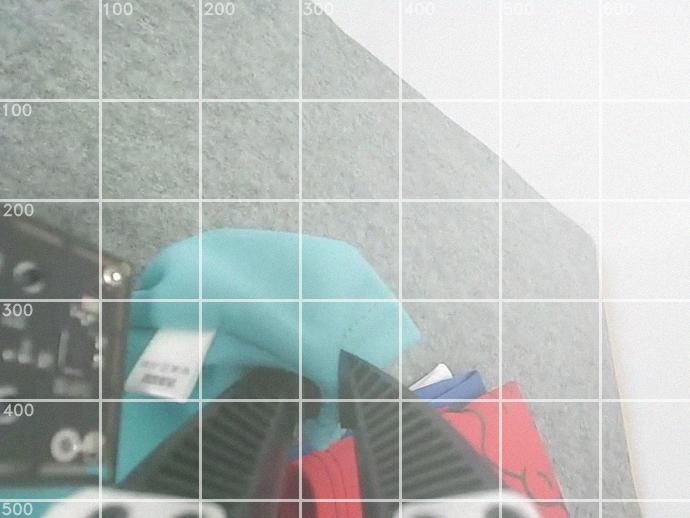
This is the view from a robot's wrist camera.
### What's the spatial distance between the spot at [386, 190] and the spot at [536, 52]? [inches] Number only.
7.8

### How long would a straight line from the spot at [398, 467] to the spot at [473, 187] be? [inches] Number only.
13.9

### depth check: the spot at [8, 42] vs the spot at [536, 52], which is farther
spot at [536, 52]

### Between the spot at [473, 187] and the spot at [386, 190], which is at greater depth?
spot at [473, 187]

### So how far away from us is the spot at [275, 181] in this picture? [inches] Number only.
11.0

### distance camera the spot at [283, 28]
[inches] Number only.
12.9

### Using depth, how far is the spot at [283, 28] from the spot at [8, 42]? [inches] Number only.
6.7

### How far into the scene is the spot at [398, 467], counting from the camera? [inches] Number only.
3.4

